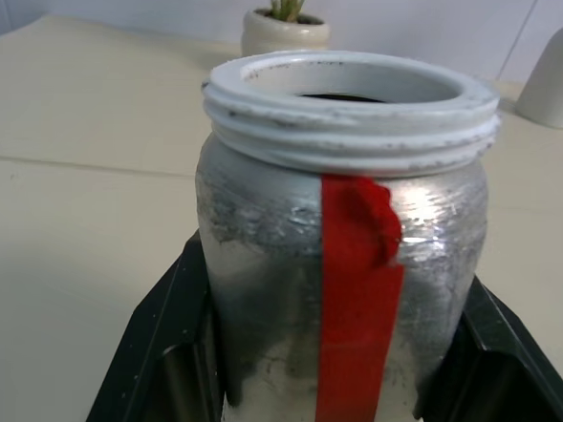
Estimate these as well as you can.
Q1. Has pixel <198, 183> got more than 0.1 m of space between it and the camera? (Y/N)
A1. N

